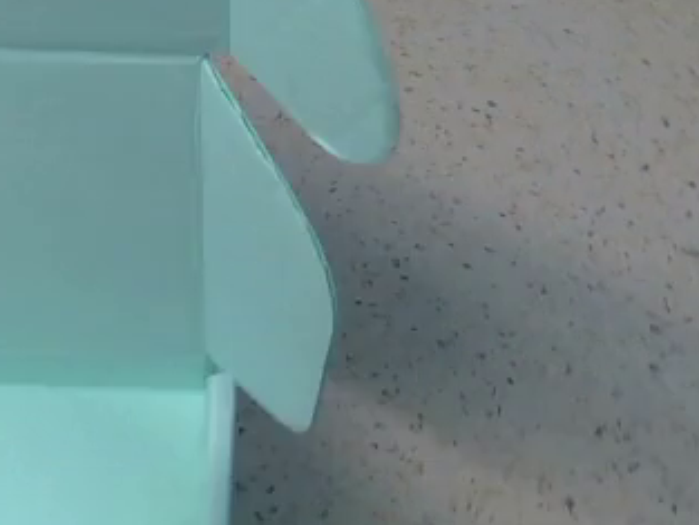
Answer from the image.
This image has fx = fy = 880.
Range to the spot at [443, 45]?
440 mm
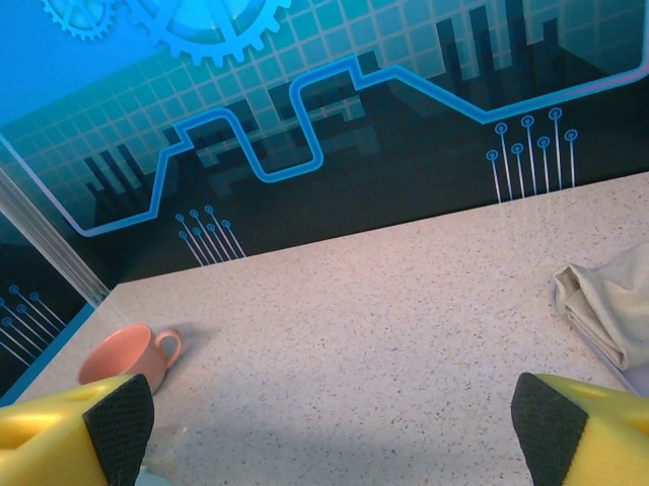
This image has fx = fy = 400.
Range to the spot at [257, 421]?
483 mm
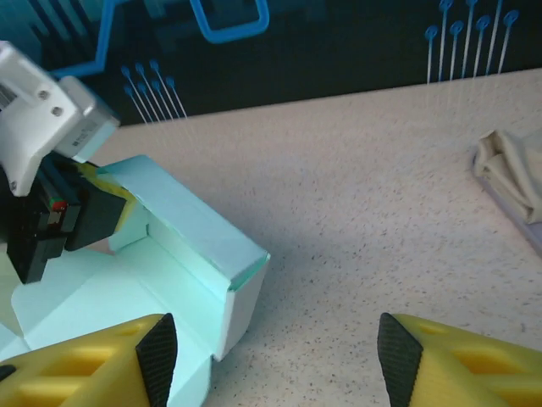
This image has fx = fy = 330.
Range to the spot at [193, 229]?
232 mm
